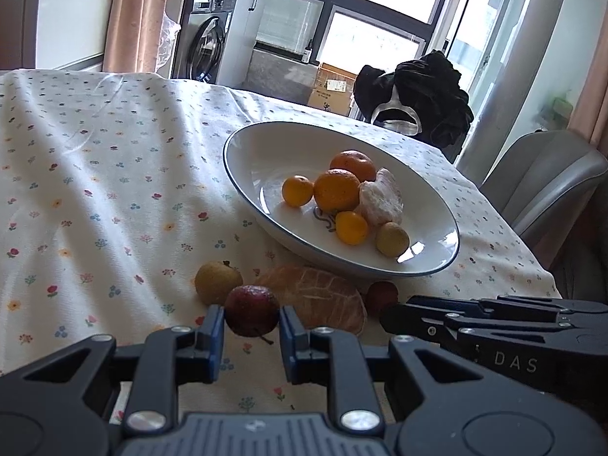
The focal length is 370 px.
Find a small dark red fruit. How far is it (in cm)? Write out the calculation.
Location: (252, 308)
Edges: (249, 337), (253, 285)
Span in the image = √((253 - 249)² + (337 - 285)²) = 52 px
Real span ≈ 2.1 cm
Depth = focal length · real span / span in the image = 370 · 2.1 / 52 = 14.9 cm
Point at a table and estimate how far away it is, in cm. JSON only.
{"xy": [13, 175], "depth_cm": 24.8}
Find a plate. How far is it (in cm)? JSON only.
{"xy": [336, 266], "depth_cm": 21.5}
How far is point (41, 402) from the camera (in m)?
0.058
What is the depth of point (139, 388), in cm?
6.9
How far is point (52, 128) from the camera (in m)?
0.301
